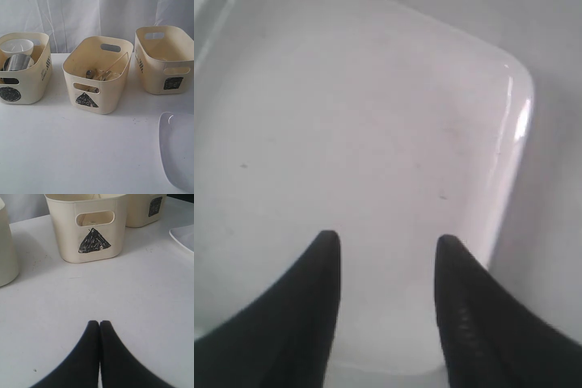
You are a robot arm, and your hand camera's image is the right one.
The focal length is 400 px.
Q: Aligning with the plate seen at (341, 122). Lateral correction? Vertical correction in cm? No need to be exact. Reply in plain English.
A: The offset is 4 centimetres left and 1 centimetre up.
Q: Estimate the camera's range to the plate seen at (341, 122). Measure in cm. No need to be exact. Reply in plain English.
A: The depth is 29 centimetres.
